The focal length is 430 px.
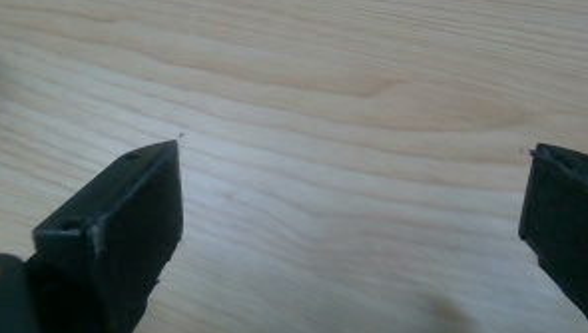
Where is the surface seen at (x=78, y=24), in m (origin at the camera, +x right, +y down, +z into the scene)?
(-0.101, -0.067, 0.204)

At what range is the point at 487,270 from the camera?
0.126 metres

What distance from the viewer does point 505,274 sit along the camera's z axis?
125mm

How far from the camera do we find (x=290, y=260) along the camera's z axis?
132 mm

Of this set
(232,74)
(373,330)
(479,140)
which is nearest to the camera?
(373,330)

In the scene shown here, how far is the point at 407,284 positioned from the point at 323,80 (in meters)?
0.086

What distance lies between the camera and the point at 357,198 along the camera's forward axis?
0.467 ft

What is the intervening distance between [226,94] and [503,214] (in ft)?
0.358

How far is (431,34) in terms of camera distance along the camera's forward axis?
0.612ft

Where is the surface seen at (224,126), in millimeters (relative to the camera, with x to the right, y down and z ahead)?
(-26, -15, 163)

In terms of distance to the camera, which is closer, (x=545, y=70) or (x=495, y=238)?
(x=495, y=238)

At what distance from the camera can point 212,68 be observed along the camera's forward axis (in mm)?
181

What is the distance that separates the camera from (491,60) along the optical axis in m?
0.175

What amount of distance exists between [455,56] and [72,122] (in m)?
0.156

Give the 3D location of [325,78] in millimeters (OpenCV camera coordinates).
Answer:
(13, -36, 174)

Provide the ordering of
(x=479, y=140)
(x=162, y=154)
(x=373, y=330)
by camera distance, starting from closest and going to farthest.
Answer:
1. (x=162, y=154)
2. (x=373, y=330)
3. (x=479, y=140)

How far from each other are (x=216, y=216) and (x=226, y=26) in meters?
0.098

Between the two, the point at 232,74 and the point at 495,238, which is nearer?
the point at 495,238

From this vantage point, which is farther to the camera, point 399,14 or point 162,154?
point 399,14

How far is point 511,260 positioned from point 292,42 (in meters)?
0.121

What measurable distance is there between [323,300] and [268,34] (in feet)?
0.392

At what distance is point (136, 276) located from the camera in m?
0.079

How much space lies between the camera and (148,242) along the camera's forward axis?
8.3 centimetres
